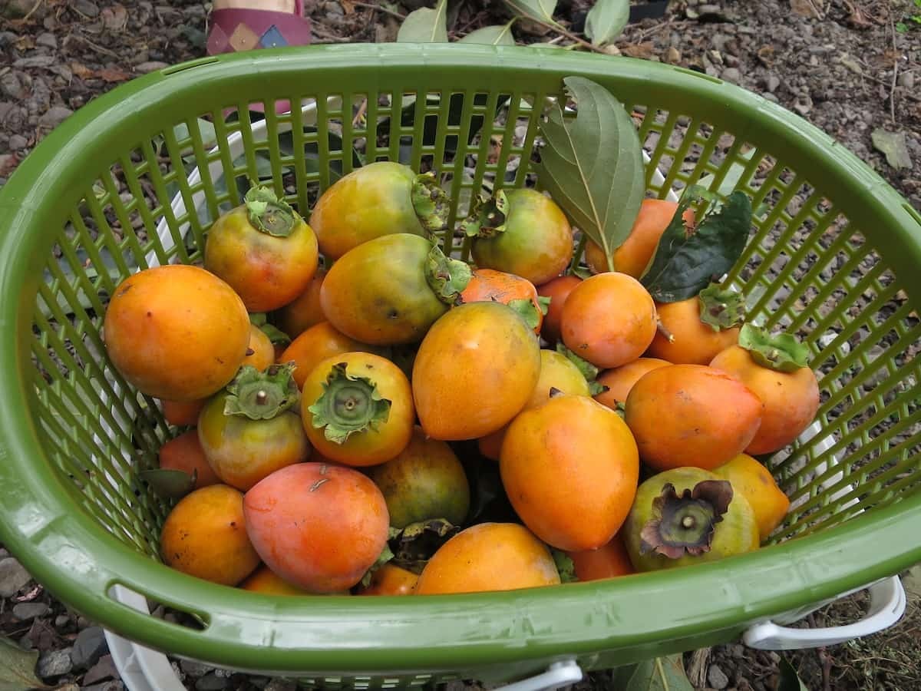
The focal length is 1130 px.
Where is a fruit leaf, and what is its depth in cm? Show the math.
Pixel: (594, 165)
Endpoints: (577, 77), (612, 270)
Apparent span = √((612 - 577)² + (270 - 77)²) = 196 px
Real span ≈ 11.4 cm
Distance from the camera = focal length · real span / apparent span = 1130 · 11.4 / 196 = 65.7 cm
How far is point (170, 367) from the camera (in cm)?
52.5
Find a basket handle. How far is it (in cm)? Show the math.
Pixel: (834, 635)
Endpoints: (746, 644), (904, 602)
Apparent span = √((904 - 746)² + (644 - 602)²) = 163 px
Real span ≈ 7.3 cm
Distance from the camera = focal length · real span / apparent span = 1130 · 7.3 / 163 = 50.6 cm
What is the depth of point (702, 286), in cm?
64.3
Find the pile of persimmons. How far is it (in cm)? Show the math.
Pixel: (441, 383)
Endpoints: (115, 367), (806, 422)
Apparent span = √((806 - 115)² + (422 - 367)²) = 693 px
Real span ≈ 33.7 cm
Distance from the camera = focal length · real span / apparent span = 1130 · 33.7 / 693 = 55.0 cm
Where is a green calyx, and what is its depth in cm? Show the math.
Pixel: (685, 519)
Endpoints: (641, 553), (731, 484)
Apparent span = √((731 - 641)² + (553 - 484)²) = 113 px
Real span ≈ 5.2 cm
Distance from the camera = focal length · real span / apparent span = 1130 · 5.2 / 113 = 52.0 cm
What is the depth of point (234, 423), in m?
0.550
